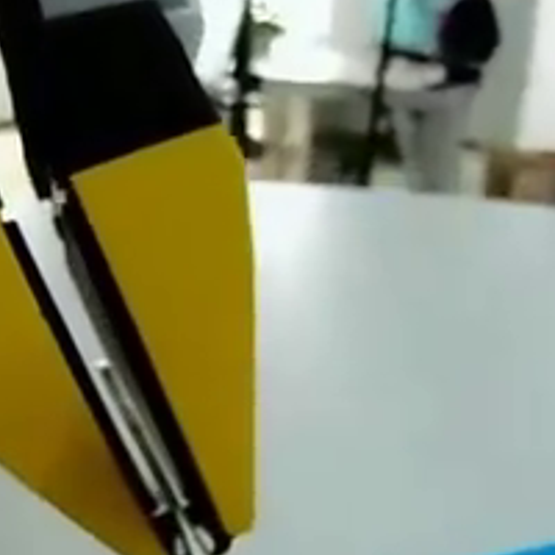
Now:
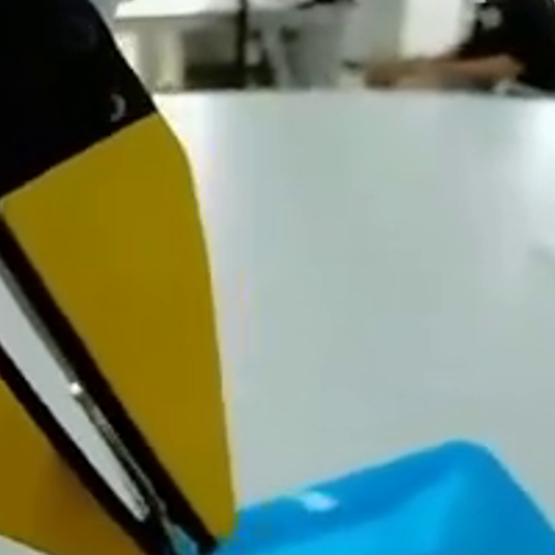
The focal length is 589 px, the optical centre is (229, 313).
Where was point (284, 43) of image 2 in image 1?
[413, 122]
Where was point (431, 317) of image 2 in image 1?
[546, 428]
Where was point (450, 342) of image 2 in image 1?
out of view
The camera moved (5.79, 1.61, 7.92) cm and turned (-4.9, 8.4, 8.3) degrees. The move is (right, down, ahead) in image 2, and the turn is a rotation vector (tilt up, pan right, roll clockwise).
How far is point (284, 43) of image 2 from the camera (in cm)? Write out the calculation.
In image 1: (413, 122)
Lens distortion: too large to triangulate
Depth ≈ 197.7 cm
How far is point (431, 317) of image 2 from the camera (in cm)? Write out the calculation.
In image 1: (546, 428)
Lens distortion: too large to triangulate
Depth ≈ 30.5 cm
